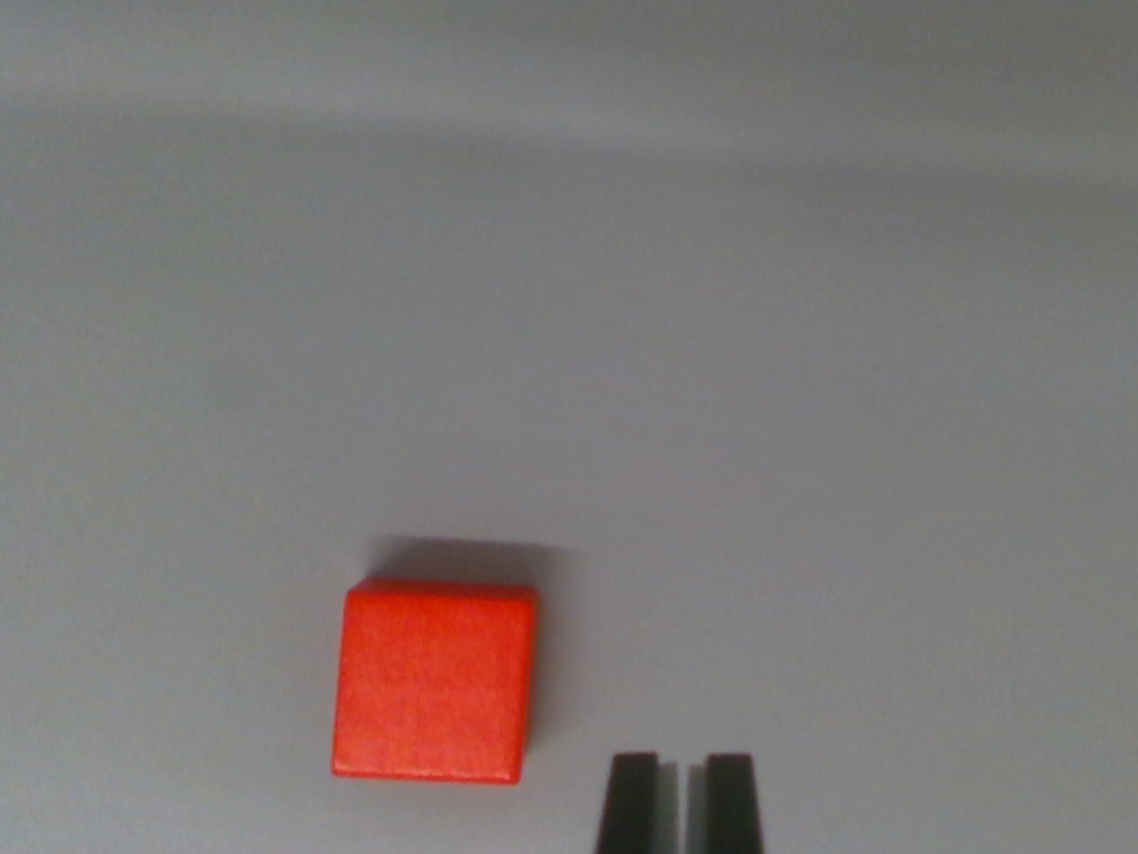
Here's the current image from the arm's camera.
The span of the small square red block from edge to edge is 44mm.
The small square red block has a depth from the camera of 309mm.
